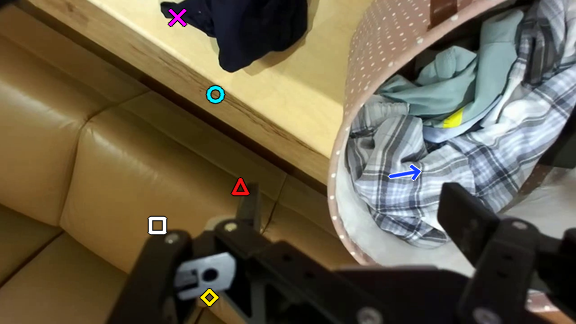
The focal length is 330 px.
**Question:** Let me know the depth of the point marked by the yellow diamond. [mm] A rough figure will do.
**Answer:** roughly 1169 mm

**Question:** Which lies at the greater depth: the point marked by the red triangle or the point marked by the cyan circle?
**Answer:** the point marked by the cyan circle

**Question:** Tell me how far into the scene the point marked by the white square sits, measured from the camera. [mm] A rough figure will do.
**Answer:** roughly 1004 mm

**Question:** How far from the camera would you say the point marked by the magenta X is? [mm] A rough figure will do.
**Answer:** roughly 702 mm

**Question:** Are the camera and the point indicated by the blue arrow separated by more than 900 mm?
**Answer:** no

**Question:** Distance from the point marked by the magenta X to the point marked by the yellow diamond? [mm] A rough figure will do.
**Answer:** roughly 915 mm

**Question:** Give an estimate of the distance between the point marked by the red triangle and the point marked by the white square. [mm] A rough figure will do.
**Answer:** roughly 274 mm

